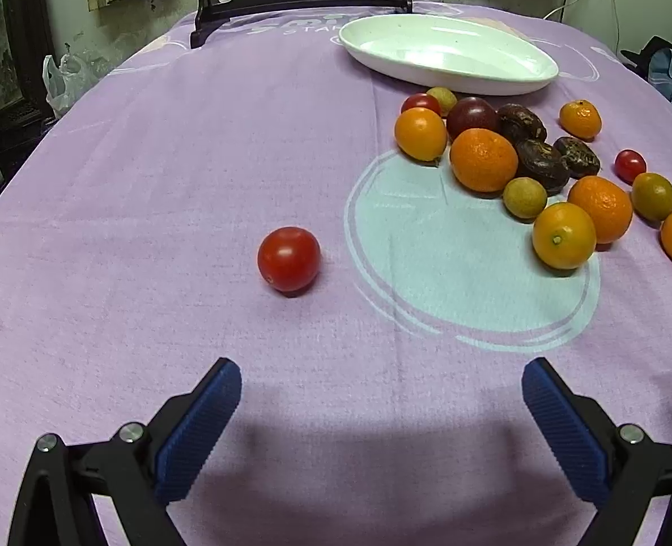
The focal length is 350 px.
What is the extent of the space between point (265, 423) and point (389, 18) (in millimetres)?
485

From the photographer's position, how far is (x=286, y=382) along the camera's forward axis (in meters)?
0.14

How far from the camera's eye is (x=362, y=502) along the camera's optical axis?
0.360 feet

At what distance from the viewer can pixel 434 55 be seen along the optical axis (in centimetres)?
34.2

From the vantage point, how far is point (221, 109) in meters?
0.28

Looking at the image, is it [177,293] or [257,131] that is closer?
[177,293]

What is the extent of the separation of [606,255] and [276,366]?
0.20 metres

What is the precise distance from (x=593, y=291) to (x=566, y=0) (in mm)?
1287

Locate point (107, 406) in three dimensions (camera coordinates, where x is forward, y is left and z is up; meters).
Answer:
(0.134, 0.113, -0.065)

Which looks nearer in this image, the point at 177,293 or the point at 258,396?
the point at 258,396

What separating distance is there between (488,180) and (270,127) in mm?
169

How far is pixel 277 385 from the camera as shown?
141 millimetres

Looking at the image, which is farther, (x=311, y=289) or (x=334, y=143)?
(x=334, y=143)

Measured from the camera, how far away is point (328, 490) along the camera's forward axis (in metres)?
0.11

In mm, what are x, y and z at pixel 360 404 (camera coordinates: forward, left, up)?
(134, -9, -53)

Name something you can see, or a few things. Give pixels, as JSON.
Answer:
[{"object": "white oval dish", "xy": [528, 72]}]

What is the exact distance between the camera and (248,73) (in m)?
0.32

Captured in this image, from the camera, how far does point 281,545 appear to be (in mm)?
100
